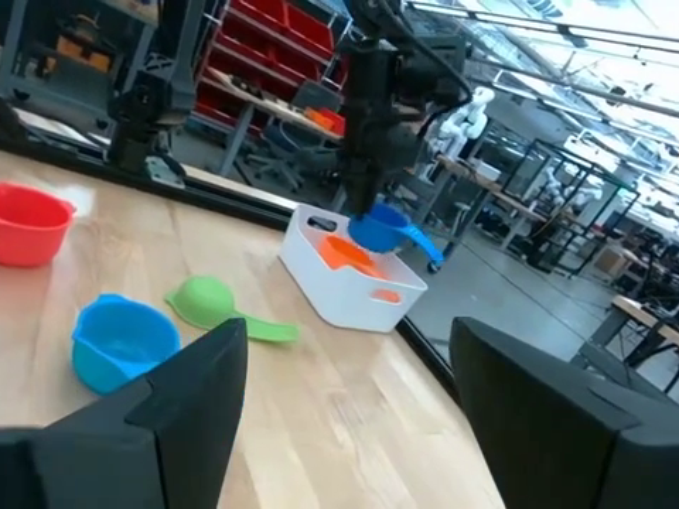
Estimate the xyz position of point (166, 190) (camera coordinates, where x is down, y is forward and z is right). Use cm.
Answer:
(-9.1, 63.1, -24.5)

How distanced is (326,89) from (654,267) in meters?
3.972

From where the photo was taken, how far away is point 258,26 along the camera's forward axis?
3.503 meters

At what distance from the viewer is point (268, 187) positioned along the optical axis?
12.392 feet

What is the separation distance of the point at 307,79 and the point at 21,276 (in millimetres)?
3675

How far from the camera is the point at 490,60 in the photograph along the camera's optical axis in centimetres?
529.6

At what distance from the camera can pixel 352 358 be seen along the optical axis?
0.514 metres

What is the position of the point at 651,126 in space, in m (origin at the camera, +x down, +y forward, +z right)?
(-1.340, 5.055, 3.252)

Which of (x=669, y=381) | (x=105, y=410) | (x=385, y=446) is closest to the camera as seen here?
(x=105, y=410)

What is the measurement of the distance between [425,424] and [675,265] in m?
5.756

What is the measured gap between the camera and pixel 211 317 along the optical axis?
0.421 metres

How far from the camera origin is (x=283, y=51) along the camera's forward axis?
3.719 meters

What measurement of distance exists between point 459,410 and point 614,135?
5.637 m

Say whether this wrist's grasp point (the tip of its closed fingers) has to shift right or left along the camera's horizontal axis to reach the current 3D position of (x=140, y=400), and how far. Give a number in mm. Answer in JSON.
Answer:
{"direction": "left", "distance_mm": 30}

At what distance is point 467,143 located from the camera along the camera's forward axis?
3.634 m

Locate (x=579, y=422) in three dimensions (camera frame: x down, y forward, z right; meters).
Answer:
(0.023, 0.066, 0.033)

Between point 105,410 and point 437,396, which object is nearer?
point 105,410

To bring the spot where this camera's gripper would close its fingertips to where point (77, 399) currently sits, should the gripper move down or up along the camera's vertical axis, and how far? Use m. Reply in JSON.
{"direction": "down", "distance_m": 0.075}

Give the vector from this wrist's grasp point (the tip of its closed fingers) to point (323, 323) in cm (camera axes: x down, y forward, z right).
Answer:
(6.3, 44.0, -2.2)

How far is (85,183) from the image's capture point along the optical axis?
0.555 meters

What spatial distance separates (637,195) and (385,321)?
18.533 ft

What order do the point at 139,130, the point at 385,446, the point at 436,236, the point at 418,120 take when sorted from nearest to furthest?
the point at 385,446, the point at 418,120, the point at 139,130, the point at 436,236

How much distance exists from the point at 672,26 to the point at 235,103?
4044 mm

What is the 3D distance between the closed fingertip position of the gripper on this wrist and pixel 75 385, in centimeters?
26.6

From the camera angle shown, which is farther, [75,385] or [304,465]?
[304,465]

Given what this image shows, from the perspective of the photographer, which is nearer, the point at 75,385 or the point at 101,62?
the point at 75,385

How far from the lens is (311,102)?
12.043 ft
